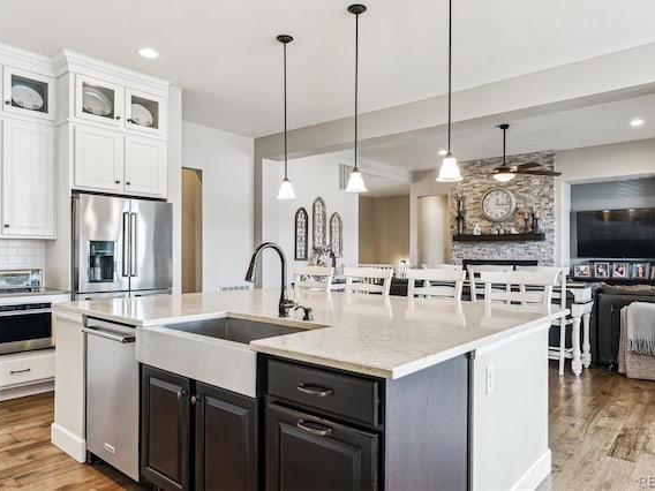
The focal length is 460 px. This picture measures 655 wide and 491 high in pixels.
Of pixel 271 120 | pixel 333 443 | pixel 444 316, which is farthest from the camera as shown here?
pixel 271 120

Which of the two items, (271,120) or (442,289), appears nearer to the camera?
(442,289)

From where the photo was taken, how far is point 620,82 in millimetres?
3571

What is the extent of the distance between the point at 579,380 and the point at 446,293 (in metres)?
2.05

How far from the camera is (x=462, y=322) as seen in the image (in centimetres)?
210

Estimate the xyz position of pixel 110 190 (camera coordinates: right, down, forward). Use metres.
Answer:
(-1.93, -0.49, 4.20)

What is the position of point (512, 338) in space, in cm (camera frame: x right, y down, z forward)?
(83, 42, 206)

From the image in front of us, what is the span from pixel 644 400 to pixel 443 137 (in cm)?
425

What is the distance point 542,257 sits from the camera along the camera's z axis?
7935 mm

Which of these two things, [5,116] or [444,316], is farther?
[5,116]

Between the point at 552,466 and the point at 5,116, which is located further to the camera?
the point at 5,116

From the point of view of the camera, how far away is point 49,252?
14.1 feet

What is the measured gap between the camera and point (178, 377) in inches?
78.1

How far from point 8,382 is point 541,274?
13.4ft

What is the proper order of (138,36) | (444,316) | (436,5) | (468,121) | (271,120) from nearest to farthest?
(444,316) < (436,5) < (138,36) < (468,121) < (271,120)

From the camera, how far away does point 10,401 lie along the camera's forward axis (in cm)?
375

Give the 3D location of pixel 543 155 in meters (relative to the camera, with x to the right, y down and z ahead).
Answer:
(3.71, -1.55, 7.82)

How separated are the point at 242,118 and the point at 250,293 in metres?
2.89

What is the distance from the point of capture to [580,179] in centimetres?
754

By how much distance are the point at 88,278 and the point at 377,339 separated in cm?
319

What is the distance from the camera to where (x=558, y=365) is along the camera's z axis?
4999 millimetres

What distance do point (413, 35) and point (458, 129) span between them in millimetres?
1579

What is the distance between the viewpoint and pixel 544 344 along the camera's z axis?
2.48 m
